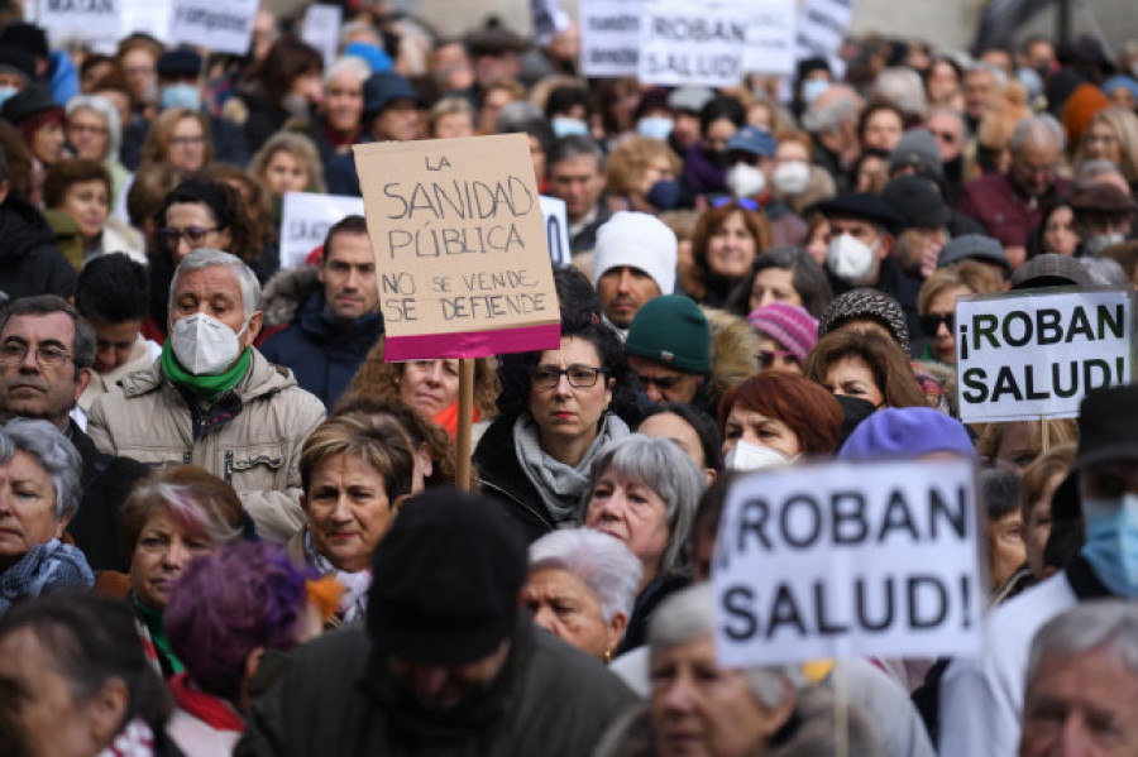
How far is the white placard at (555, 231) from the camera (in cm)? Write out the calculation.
Edges: (551, 196), (563, 266)
Real span ~ 32.1 cm
Apparent span = sqrt((563 - 551)**2 + (266 - 196)**2) = 71 px
Focal length ~ 4200 px
Distance = focal length * real span / apparent span = 4200 * 32.1 / 71 = 1898.9 cm
